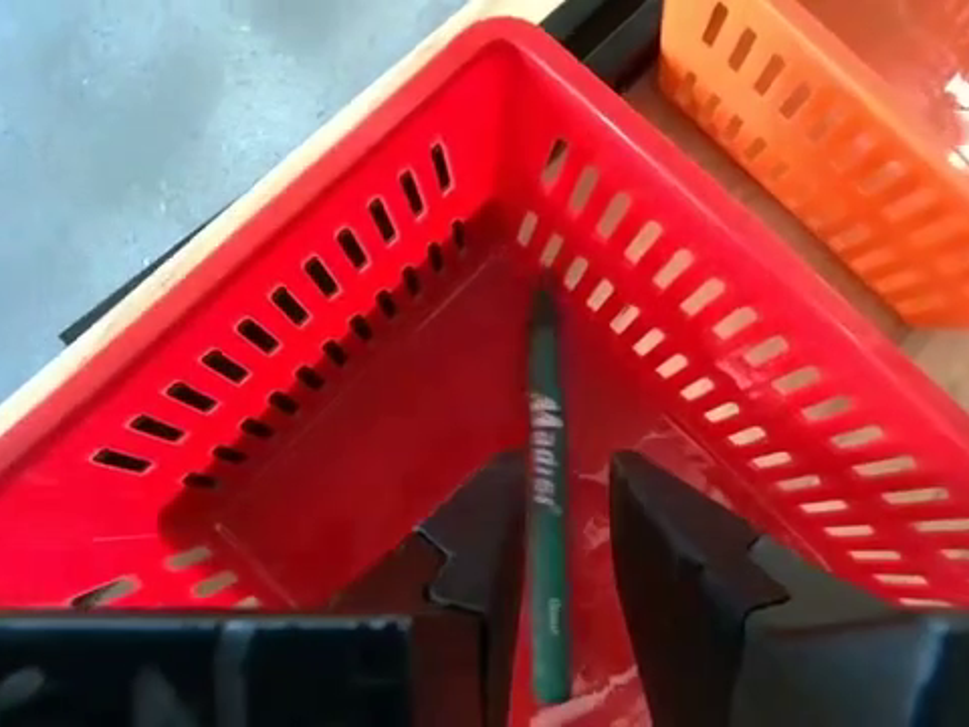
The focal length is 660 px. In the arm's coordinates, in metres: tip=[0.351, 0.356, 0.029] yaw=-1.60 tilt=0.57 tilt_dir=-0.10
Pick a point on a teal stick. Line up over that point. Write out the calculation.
Teal stick: pixel (546, 511)
Spot straight below the gripper: (563, 488)
Error right in the image: about -0.003 m
Error up in the image: about -0.004 m
Image right, in the arm's axes = (cos(yaw), sin(yaw)) = (cos(-1.60), sin(-1.60)) = (-0.029, -1.000)
Image up, in the arm's axes = (-sin(yaw), cos(yaw)) = (1.000, -0.029)
Move = error right * image right + error up * image up = -0.003 * (-0.029, -1.000) + (-0.004) * (1.000, -0.029) = (-0.004, 0.003) m
Target = tip + move = (0.351, 0.356) + (-0.004, 0.003) = (0.347, 0.359) m
Distance to move = sqrt((-0.004)^2 + 0.003^2) = 0.005 m
Lined up to begin with (within 0.02 m)? 0.005 < 0.02, so yes
